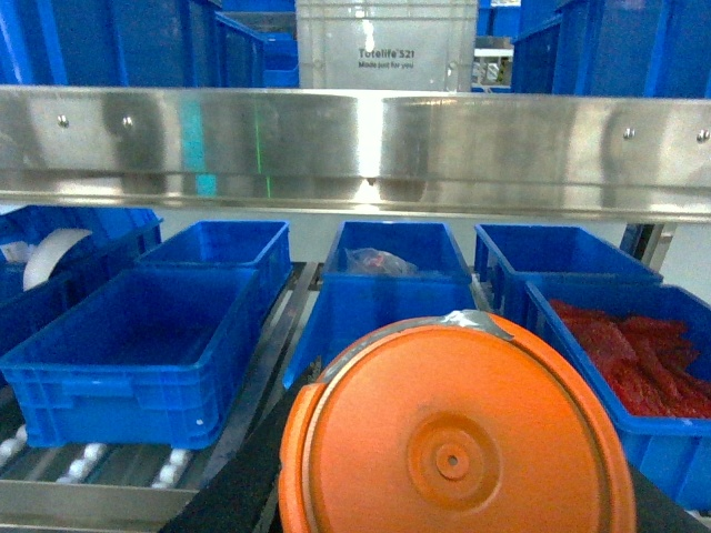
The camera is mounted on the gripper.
dist the point at (x=299, y=164) to the point at (x=192, y=389) (cm)? Return JSON.
=> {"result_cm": 45.9}
I'd like the distance from the camera to the point at (x=212, y=231). Use cm. Return JSON.
=> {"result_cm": 146.4}
So how far away from us is the point at (x=299, y=164) in this picture (cm)? Return JSON.
=> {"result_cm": 37.3}
Guess how far the point at (x=424, y=257) is from the lens. Use cm. Return JSON.
=> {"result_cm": 141.2}
I want to know how far the point at (x=114, y=71) is from the camera. Use cm. Return JSON.
=> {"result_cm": 47.4}
Who is nearer to the camera, the point at (x=192, y=389) or the point at (x=664, y=37)? Return JSON.
=> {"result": "point at (x=664, y=37)"}
How far away does the point at (x=651, y=402) sit from the point where this was shot (cm)? Return JSON.
=> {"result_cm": 74.2}
